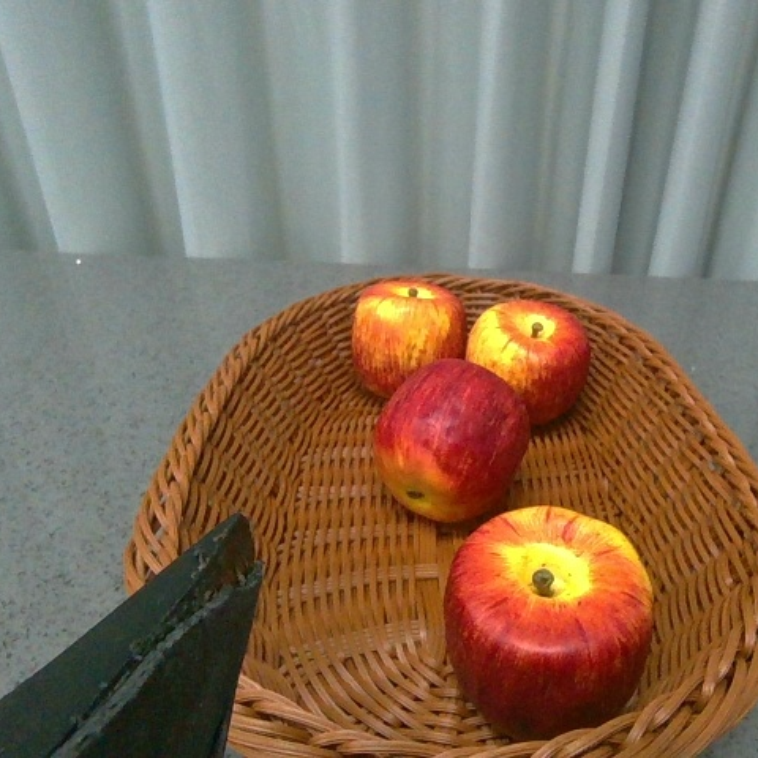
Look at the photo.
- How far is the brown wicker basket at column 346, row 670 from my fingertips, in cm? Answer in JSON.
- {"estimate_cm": 16.0}
